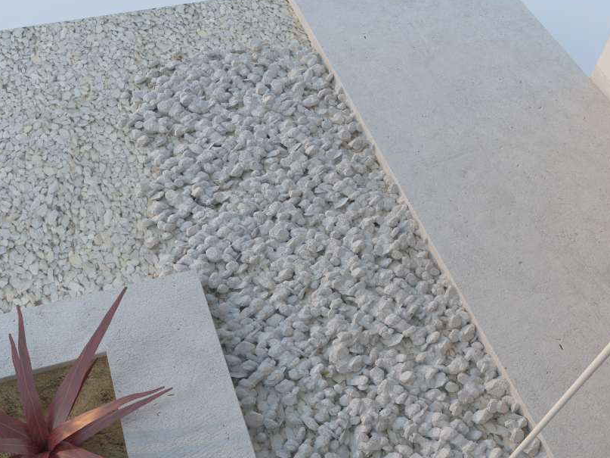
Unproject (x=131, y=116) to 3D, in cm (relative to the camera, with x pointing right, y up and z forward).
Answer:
(-70, 45, 273)

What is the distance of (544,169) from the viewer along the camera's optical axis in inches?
105

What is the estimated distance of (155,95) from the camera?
2.82 metres

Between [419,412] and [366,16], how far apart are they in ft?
6.51

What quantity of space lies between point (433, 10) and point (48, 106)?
5.97 ft

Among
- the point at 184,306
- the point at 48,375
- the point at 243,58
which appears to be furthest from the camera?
the point at 243,58

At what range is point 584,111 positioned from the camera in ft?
9.51

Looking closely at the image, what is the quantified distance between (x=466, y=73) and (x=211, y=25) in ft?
3.90

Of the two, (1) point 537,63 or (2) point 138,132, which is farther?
(1) point 537,63

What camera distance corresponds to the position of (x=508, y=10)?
132 inches

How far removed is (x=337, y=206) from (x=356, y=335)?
581mm

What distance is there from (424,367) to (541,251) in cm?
65

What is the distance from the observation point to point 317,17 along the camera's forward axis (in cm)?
321

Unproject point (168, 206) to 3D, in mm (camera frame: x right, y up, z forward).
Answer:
(-502, 82, 2458)

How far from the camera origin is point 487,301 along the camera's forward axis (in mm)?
2235

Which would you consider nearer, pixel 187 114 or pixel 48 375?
pixel 48 375

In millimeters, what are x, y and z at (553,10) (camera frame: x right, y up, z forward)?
(1657, 1446, 4655)

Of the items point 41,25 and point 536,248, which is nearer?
point 536,248

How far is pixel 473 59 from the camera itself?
3.08 meters

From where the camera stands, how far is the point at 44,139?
2.66 metres

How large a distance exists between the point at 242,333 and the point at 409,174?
93 centimetres

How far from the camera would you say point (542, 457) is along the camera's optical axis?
1.93 m

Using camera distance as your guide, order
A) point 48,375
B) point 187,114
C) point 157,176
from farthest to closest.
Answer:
point 187,114 > point 157,176 > point 48,375
